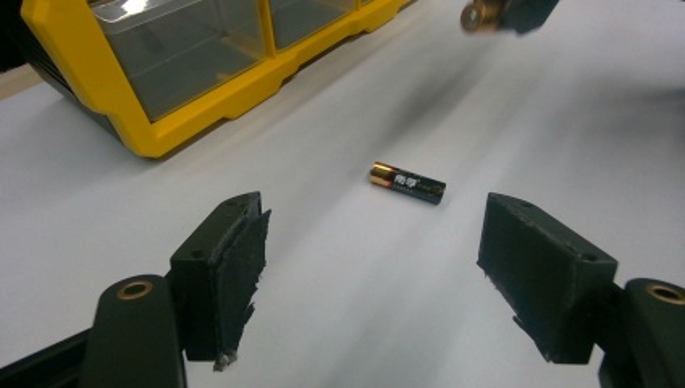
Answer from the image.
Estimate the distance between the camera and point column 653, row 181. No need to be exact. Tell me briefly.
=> Estimated at 10 inches.
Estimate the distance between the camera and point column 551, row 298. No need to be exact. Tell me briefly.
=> Estimated at 3 inches.
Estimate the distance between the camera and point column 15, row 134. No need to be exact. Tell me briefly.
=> Estimated at 11 inches.
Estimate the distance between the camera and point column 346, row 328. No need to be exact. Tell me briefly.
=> Estimated at 7 inches.
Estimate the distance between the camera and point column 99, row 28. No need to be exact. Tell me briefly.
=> Estimated at 7 inches.
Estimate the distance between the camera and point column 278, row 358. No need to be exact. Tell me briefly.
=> Estimated at 7 inches.
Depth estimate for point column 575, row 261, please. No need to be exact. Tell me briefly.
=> About 3 inches from the camera.
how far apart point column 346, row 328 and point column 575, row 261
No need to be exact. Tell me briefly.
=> roughly 5 inches
